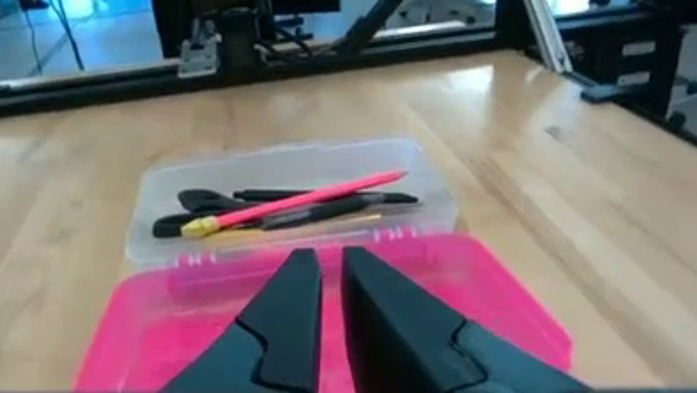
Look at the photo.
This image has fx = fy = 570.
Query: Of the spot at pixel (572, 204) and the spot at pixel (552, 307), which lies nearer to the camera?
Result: the spot at pixel (552, 307)
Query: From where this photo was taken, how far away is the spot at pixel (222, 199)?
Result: 45.3 centimetres
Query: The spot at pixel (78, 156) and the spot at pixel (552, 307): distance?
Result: 47.5 centimetres
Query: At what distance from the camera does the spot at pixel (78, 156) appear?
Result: 57.9 centimetres
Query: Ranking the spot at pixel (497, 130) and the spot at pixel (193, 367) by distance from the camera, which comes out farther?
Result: the spot at pixel (497, 130)
